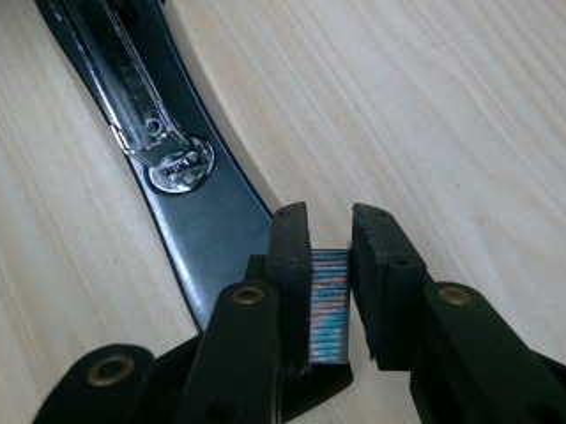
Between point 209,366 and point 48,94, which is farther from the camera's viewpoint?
point 48,94

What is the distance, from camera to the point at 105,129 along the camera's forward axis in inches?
7.10

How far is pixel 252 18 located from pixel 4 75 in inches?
4.83

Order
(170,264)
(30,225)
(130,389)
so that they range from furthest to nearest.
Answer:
(30,225) → (170,264) → (130,389)

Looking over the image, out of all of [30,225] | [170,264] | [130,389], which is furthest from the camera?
[30,225]

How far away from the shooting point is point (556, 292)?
15.3 cm

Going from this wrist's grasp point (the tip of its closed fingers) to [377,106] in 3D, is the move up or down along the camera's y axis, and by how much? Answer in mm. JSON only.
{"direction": "up", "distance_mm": 54}

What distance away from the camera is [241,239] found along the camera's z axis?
0.150 m

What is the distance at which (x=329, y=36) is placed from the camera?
0.178 meters

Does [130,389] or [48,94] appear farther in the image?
[48,94]

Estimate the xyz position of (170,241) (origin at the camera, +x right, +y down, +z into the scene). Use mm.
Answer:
(-44, 12, 154)

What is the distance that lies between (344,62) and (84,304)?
158mm

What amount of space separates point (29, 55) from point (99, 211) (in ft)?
0.286

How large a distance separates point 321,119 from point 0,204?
0.496 feet

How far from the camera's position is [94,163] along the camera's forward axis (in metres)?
0.178

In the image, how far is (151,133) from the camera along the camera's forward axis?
159mm

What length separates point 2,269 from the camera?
0.175 meters

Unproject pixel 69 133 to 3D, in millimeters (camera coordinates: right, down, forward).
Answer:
(-99, -37, 182)

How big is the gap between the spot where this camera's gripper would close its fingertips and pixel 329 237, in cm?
5.3

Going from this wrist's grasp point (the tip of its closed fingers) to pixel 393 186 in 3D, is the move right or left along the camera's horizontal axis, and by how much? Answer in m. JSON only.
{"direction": "right", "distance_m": 0.035}

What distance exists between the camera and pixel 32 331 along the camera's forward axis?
0.169 m

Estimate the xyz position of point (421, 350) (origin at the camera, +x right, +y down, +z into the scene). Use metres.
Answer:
(0.026, 0.026, 0.072)

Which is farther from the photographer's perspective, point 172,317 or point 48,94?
point 48,94

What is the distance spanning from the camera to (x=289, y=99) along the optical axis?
175 millimetres

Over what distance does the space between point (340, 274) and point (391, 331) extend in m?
0.023

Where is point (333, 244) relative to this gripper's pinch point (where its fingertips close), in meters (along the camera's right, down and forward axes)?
(0.009, 0.008, 0.052)

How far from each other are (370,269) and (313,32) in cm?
13.7
